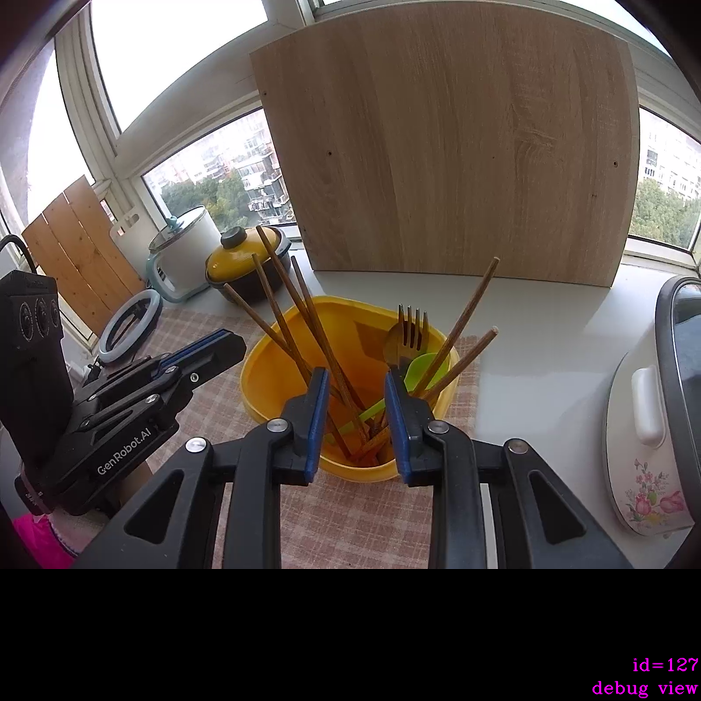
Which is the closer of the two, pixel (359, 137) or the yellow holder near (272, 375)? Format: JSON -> {"answer": "yellow holder near (272, 375)"}
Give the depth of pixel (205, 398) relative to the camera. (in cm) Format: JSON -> {"answer_cm": 34.9}
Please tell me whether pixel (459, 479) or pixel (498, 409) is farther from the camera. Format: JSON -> {"answer": "pixel (498, 409)"}
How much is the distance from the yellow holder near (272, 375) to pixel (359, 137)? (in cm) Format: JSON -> {"answer_cm": 30.9}
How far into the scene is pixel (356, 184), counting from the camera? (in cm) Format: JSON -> {"answer_cm": 36.1}
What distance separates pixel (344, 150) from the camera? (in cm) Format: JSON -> {"answer_cm": 33.0}
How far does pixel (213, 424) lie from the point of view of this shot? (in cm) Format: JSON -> {"answer_cm": 31.6}
